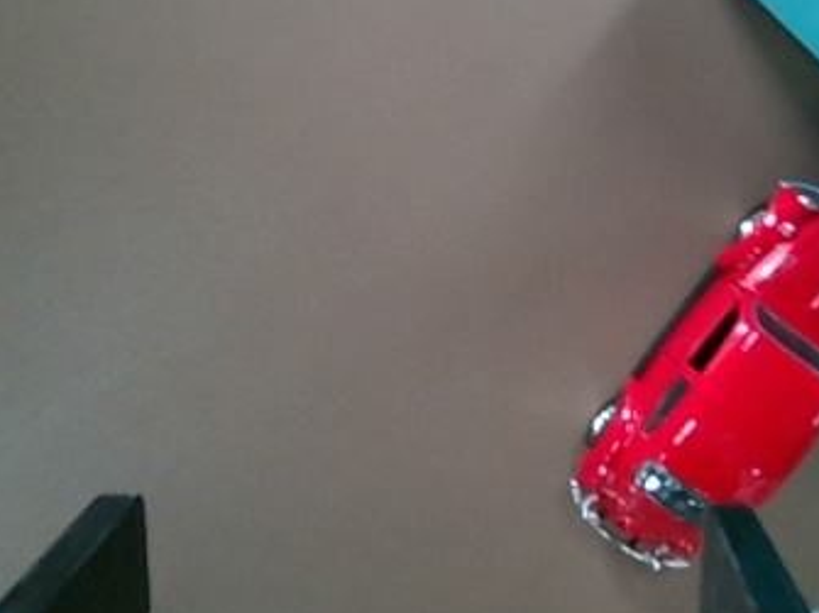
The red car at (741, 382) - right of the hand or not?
Yep.
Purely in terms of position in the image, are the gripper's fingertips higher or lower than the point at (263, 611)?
Higher.
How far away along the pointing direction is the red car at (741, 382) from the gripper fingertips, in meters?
About 0.007 meters.
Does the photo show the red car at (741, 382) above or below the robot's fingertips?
Above.
